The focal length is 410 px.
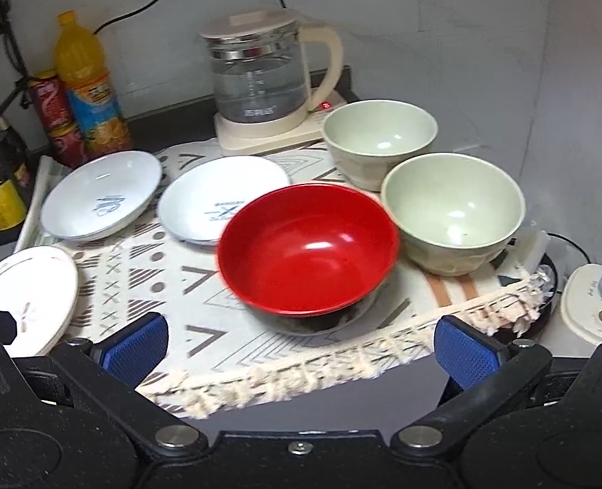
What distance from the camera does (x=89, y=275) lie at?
46.7cm

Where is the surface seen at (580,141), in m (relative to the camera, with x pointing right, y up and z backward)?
(0.687, 0.241, -0.824)

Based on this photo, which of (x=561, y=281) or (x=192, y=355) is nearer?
(x=192, y=355)

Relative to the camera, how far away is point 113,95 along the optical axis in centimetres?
59.3

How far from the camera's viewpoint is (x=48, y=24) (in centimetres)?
52.3

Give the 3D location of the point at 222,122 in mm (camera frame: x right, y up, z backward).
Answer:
(-124, 192, -628)

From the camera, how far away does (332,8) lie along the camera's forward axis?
65.8cm

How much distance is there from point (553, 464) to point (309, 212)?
397 millimetres

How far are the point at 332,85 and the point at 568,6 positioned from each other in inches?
25.46

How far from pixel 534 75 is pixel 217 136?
2.668 ft

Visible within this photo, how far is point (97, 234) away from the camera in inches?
19.56

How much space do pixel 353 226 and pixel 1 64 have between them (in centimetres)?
65.0

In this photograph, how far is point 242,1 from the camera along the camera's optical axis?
0.609 metres

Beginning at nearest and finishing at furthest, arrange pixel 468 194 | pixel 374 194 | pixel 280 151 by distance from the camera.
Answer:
1. pixel 468 194
2. pixel 374 194
3. pixel 280 151

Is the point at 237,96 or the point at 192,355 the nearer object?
the point at 192,355

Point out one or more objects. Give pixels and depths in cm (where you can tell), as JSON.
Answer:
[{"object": "patterned cloth", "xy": [156, 279], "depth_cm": 45.8}, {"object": "flower plate", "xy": [25, 295], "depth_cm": 45.1}, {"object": "glass kettle", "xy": [261, 79]}, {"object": "red bowl", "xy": [309, 259], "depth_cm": 43.1}]

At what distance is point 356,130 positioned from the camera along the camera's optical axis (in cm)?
56.4

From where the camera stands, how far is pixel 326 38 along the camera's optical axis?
55.7 cm
